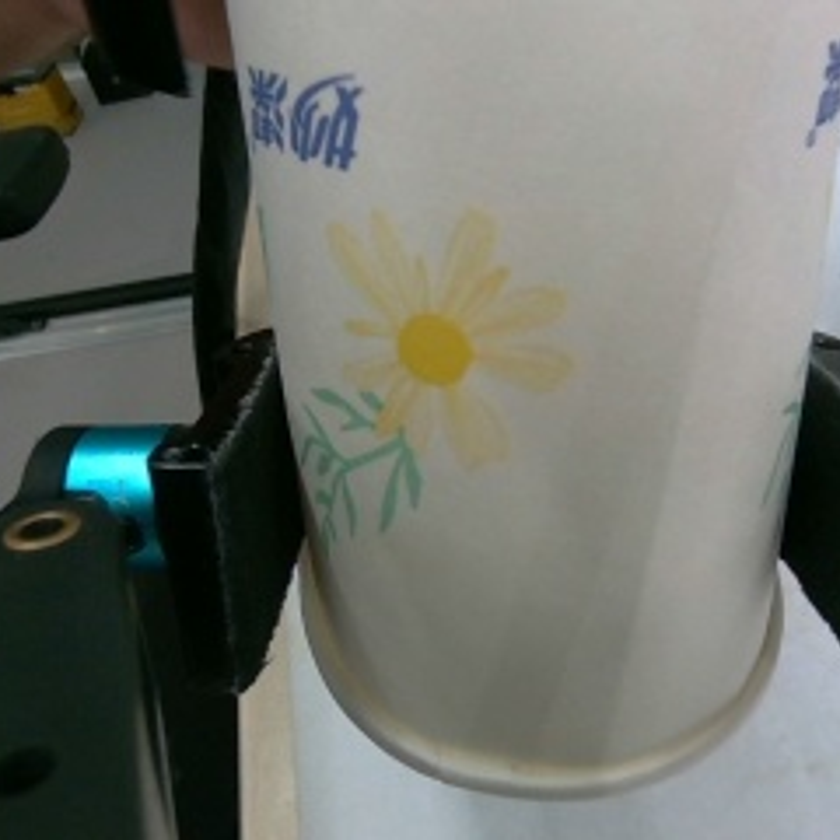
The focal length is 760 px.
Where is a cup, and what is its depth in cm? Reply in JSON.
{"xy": [551, 264], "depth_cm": 6.5}
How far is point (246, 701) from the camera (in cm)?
19.7
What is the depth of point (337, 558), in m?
0.087
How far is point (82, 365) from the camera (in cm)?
135.7
